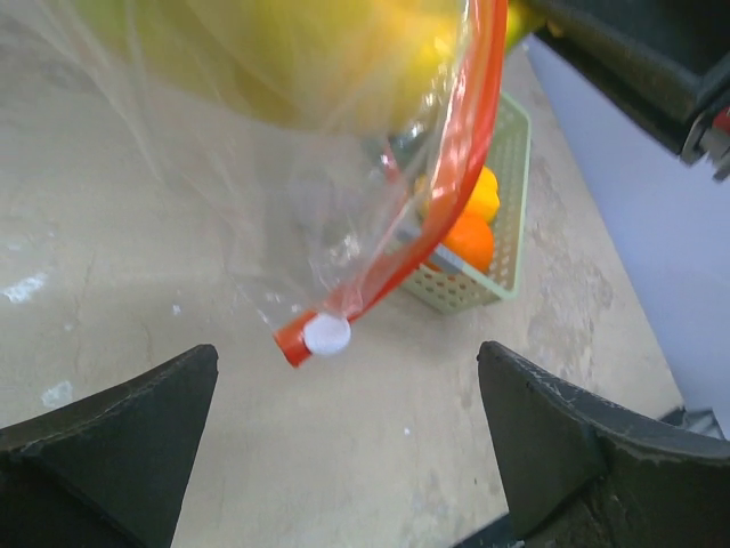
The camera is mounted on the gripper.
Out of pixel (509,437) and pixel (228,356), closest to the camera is pixel (509,437).
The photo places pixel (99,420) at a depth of 8.2 centimetres.
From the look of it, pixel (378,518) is 33.6 centimetres from the camera.
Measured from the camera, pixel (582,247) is 67.2 centimetres away.
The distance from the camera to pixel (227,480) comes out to 29.0 centimetres.
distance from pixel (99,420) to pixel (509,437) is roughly 9.6 centimetres
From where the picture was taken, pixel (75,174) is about 30.8 centimetres away.
